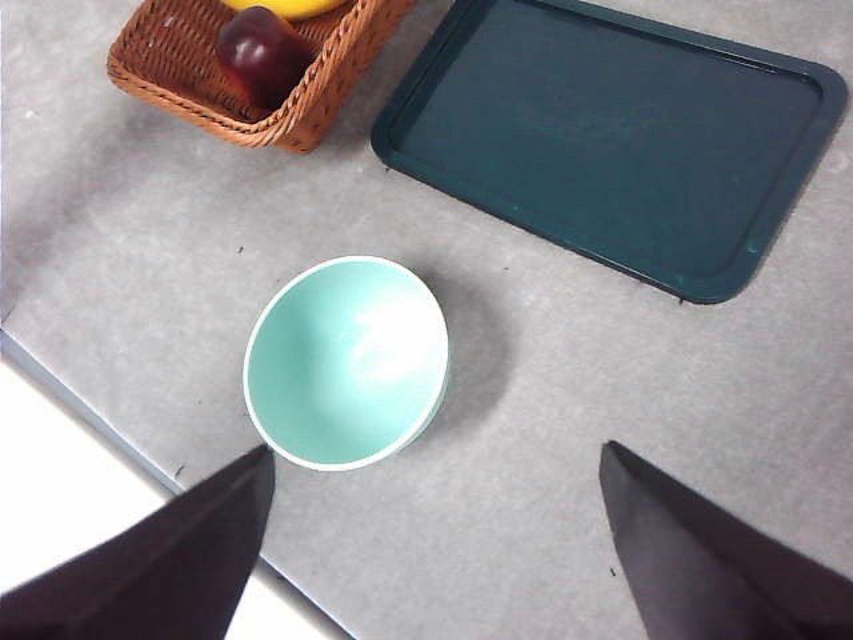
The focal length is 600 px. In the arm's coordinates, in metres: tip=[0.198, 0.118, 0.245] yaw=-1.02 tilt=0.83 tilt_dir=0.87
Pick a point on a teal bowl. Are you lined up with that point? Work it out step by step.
Teal bowl: pixel (348, 363)
Going straight down, the gripper lands at: (569, 533)
Offset right in the image ≈ -0.131 m
Offset up in the image ≈ 0.104 m
Image right, in the arm's axes = (cos(yaw), sin(yaw)) = (cos(-1.02), sin(-1.02)) = (0.523, -0.852)
Image up, in the arm's axes = (-sin(yaw), cos(yaw)) = (0.852, 0.523)
Move = offset right * image right + offset up * image up = -0.131 * (0.523, -0.852) + 0.104 * (0.852, 0.523) = (0.020, 0.166) m
Target = tip + move = (0.198, 0.118) + (0.020, 0.166) = (0.218, 0.284) m
Length of the move = sqrt(0.020^2 + 0.166^2) = 0.167 m
Lined up (within 0.02 m)? 0.167 >= 0.02, so no
